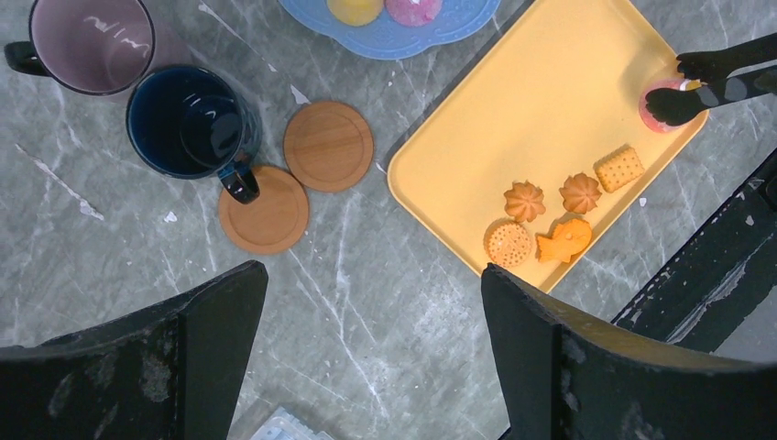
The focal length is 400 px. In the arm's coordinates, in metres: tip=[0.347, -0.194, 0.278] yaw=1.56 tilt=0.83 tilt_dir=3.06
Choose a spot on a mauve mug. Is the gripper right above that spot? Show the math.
Mauve mug: at (98, 43)
Spot straight below the gripper: (362, 222)
Gap right in the image ≈ -0.232 m
Gap up in the image ≈ 0.160 m
Image right, in the arm's axes = (cos(yaw), sin(yaw)) = (cos(1.56), sin(1.56)) = (0.011, 1.000)
Image up, in the arm's axes = (-sin(yaw), cos(yaw)) = (-1.000, 0.011)
Move = gap right × image right + gap up × image up = -0.232 × (0.011, 1.000) + 0.160 × (-1.000, 0.011) = (-0.163, -0.230) m
New position = tip + move = (0.347, -0.194) + (-0.163, -0.230) = (0.184, -0.424) m
Length of the move = √((-0.163)² + (-0.230)²) = 0.282 m
Lined up (within 0.02 m)? 0.282 ≥ 0.02, so no
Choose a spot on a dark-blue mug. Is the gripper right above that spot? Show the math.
Dark-blue mug: at (192, 121)
Spot straight below the gripper: (362, 222)
Gap right in the image ≈ -0.164 m
Gap up in the image ≈ 0.098 m
Image right, in the arm's axes = (cos(yaw), sin(yaw)) = (cos(1.56), sin(1.56)) = (0.011, 1.000)
Image up, in the arm's axes = (-sin(yaw), cos(yaw)) = (-1.000, 0.011)
Move = gap right × image right + gap up × image up = -0.164 × (0.011, 1.000) + 0.098 × (-1.000, 0.011) = (-0.100, -0.163) m
New position = tip + move = (0.347, -0.194) + (-0.100, -0.163) = (0.247, -0.357) m
Length of the move = √((-0.100)² + (-0.163)²) = 0.191 m
Lined up (within 0.02 m)? 0.191 ≥ 0.02, so no
